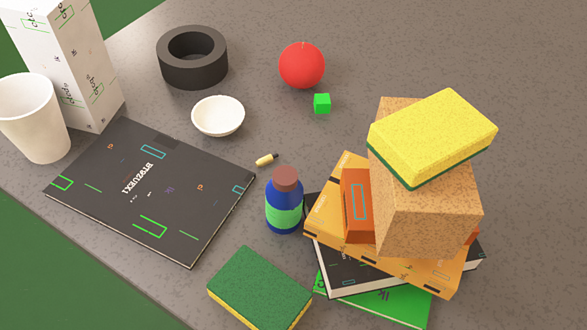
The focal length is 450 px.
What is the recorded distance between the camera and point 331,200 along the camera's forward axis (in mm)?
532

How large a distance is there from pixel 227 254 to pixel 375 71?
0.42m

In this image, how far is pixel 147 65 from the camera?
0.78 meters

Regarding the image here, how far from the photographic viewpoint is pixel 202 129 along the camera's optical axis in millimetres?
654

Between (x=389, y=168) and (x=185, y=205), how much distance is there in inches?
11.78

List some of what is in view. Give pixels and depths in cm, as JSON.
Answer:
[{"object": "bottle", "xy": [284, 200], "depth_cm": 52.7}, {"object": "sponge", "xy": [259, 292], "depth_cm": 50.7}, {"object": "book", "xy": [152, 190], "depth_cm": 60.7}, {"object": "cup", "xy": [37, 126], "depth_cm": 57.6}]

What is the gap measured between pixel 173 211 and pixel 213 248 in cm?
7.4

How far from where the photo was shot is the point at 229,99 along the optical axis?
2.291 ft

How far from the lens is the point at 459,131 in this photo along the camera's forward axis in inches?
15.89

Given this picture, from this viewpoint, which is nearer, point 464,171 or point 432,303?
point 464,171

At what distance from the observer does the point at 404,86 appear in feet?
2.52

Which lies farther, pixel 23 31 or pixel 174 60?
pixel 174 60

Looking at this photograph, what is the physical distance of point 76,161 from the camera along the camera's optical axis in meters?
0.63

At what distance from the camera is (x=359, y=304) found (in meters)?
0.52

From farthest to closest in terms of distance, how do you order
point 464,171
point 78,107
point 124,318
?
point 124,318, point 78,107, point 464,171

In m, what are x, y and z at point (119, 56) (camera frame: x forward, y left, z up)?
(0.789, 0.305, 0.190)

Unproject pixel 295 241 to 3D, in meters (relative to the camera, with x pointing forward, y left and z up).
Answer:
(0.578, -0.003, -0.099)

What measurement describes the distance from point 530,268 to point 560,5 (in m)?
0.65
